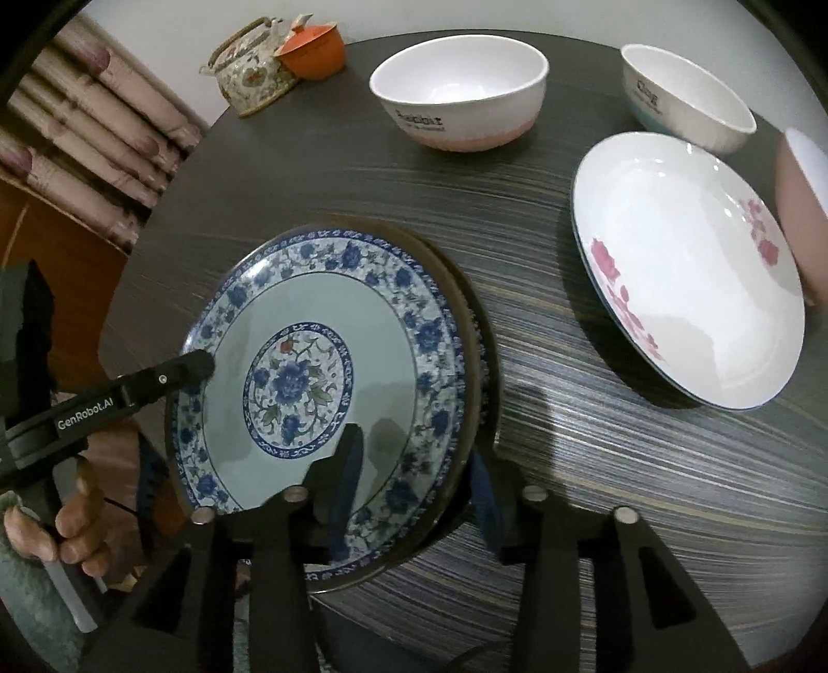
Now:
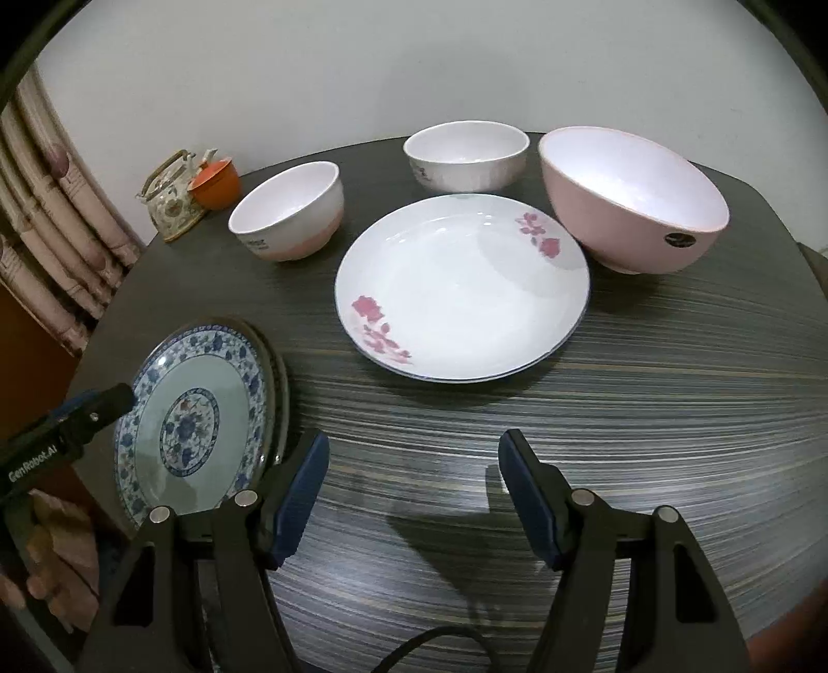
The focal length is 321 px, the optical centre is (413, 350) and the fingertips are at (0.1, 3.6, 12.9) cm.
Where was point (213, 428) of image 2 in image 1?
[342, 392]
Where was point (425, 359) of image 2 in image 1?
[669, 353]
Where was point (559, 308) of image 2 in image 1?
[776, 330]
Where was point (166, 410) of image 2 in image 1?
[256, 349]
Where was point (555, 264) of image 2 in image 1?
[771, 274]
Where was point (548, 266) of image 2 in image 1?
[765, 272]
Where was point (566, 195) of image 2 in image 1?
[803, 208]
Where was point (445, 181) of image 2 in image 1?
[679, 122]
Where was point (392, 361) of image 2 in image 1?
[646, 349]
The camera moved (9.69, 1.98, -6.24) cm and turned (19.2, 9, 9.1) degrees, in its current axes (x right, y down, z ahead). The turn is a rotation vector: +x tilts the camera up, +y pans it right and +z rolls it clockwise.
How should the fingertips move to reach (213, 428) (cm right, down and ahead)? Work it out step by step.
Same point in image 1: (342, 392)
Lens distortion: too large to triangulate
Depth by eye: about 19.8 cm
Right of the camera: about -14.7 cm
Down from the camera: about 5.7 cm
From the fingertips = (right, down, depth) - fingertips = (-14.7, 5.7, 19.8) - (0.1, 3.6, 12.9) = (-14.8, 2.1, 6.9) cm
Between the fingers? no
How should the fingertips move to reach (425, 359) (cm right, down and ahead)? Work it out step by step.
Same point in image 1: (669, 353)
Lens distortion: too large to triangulate
Depth by eye: about 19.1 cm
Right of the camera = (x - centre x) * depth / focal length = (425 - 413) * 19.1 / 321 = 0.7 cm
Down from the camera = (y - centre y) * depth / focal length = (359 - 350) * 19.1 / 321 = 0.5 cm
From the fingertips = (right, down, depth) - fingertips = (0.7, 0.5, 19.1) - (0.1, 3.6, 12.9) = (0.6, -3.1, 6.2) cm
Between the fingers? no
